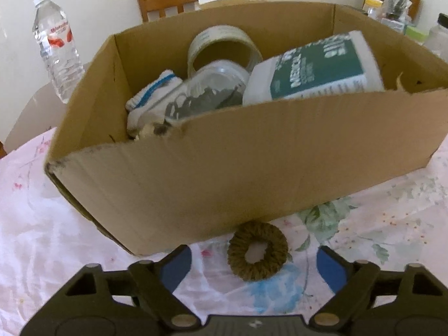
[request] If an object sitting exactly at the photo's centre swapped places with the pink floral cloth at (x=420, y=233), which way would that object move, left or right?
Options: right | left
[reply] right
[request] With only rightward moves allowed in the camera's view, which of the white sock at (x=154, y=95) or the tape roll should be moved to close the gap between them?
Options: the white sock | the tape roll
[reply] the white sock
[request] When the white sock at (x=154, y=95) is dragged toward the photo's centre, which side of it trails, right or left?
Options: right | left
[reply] left
